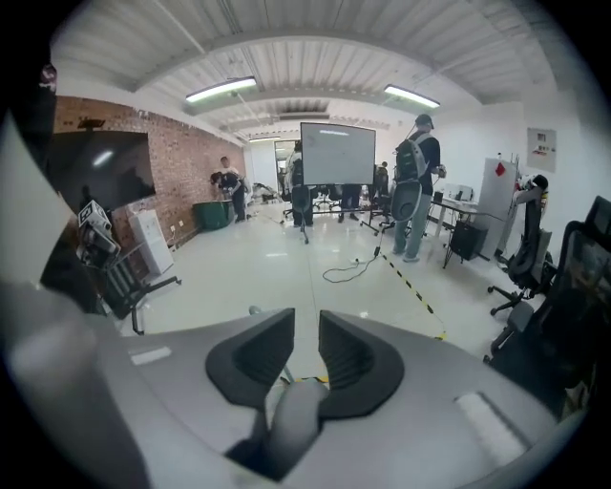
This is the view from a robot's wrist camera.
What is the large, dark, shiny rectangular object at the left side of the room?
It looks like a large flat-screen display that is turned off.
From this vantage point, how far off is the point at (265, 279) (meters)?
The distance between the lens and the point at (265, 279) is 1.48 m.
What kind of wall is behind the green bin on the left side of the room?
A brick wall is behind the green bin.
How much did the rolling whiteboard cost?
The photo can't tell us what the whiteboard cost.
